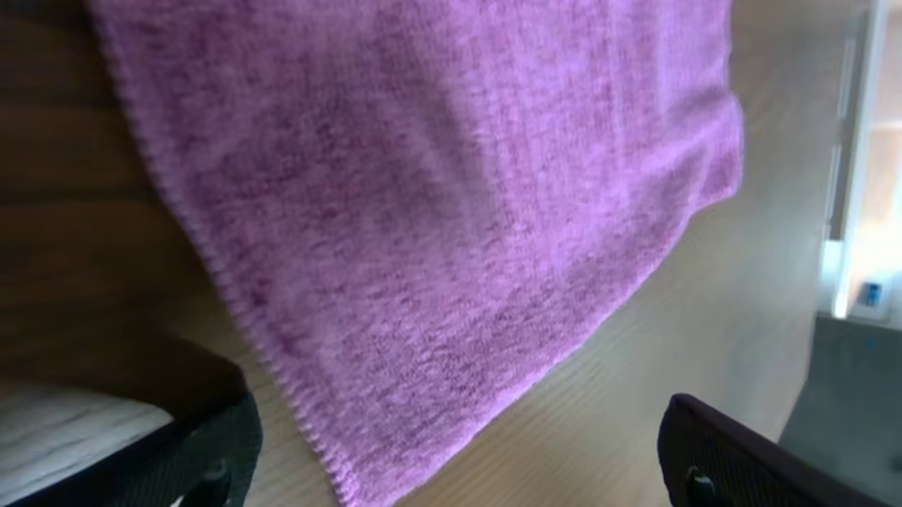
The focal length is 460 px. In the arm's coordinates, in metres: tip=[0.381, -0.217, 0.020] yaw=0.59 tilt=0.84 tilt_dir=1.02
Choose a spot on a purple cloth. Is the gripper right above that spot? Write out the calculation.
Purple cloth: at (440, 164)
Spot straight below the gripper: (372, 377)
Error right in the picture ≈ 0.021 m
Error up in the picture ≈ 0.053 m
Picture right, in the arm's axes = (cos(yaw), sin(yaw)) = (cos(0.59), sin(0.59)) = (0.831, 0.556)
Picture up, in the arm's axes = (-sin(yaw), cos(yaw)) = (-0.556, 0.831)
Move = error right × picture right + error up × picture up = 0.021 × (0.831, 0.556) + 0.053 × (-0.556, 0.831) = (-0.012, 0.056) m
Target = tip + move = (0.381, -0.217) + (-0.012, 0.056) = (0.369, -0.161) m
Distance to move = √((-0.012)² + 0.056²) = 0.057 m
Lined up (within 0.02 m)? 0.057 ≥ 0.02, so no
